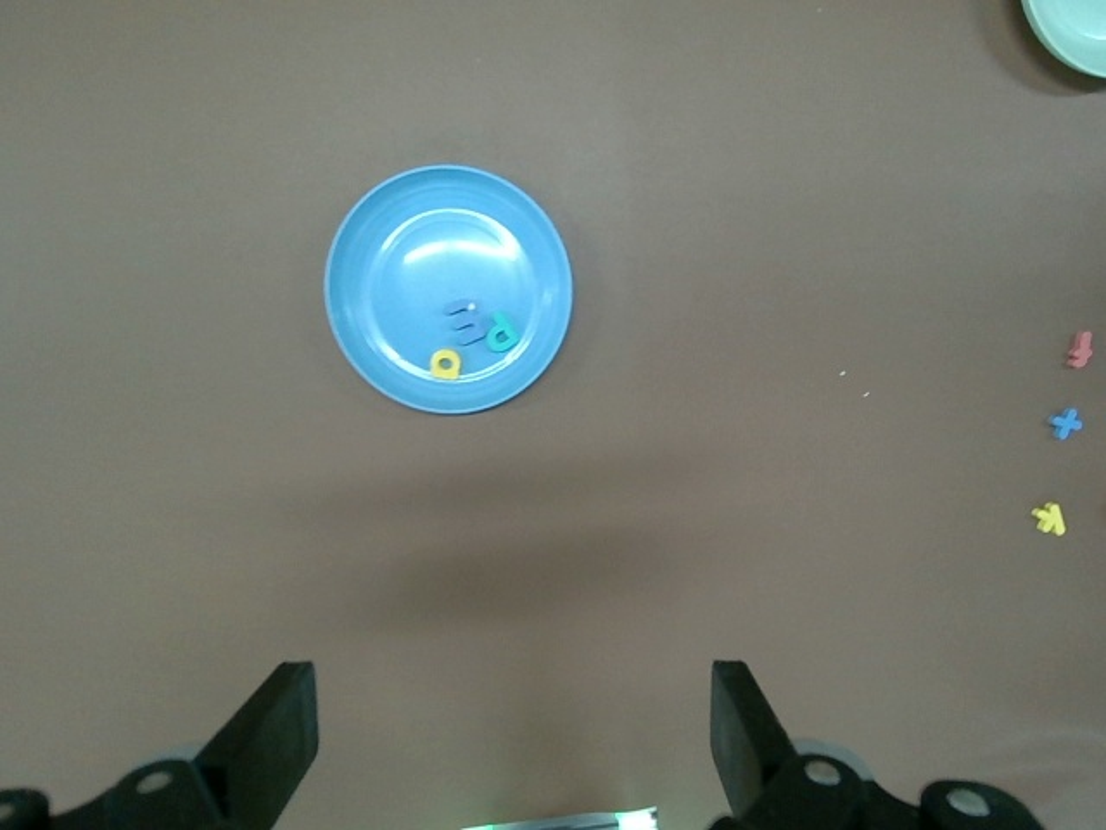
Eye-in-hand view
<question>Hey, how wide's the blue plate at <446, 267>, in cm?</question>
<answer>20</answer>
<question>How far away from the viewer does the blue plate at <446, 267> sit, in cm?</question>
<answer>56</answer>
